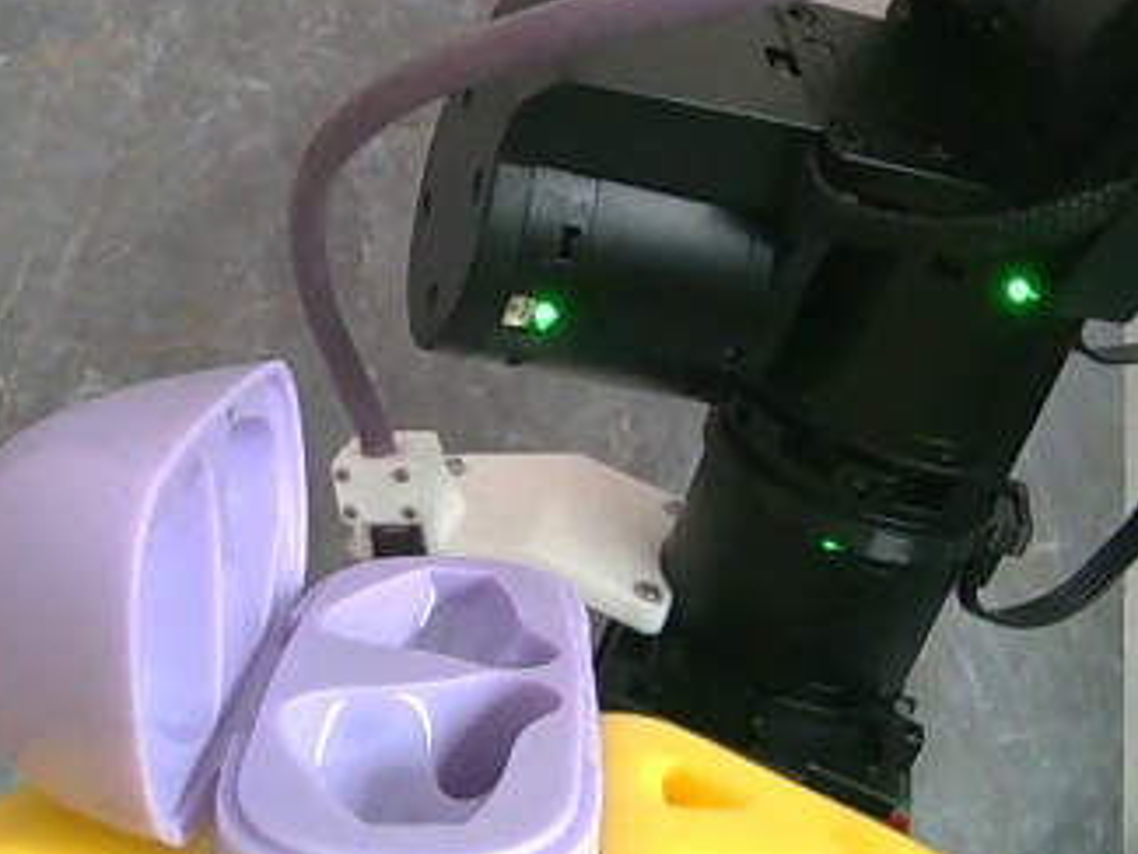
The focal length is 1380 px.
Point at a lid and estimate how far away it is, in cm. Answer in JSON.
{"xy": [124, 551], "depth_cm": 6.7}
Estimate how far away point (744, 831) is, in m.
0.073
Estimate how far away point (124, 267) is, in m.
0.475
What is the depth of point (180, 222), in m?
0.498
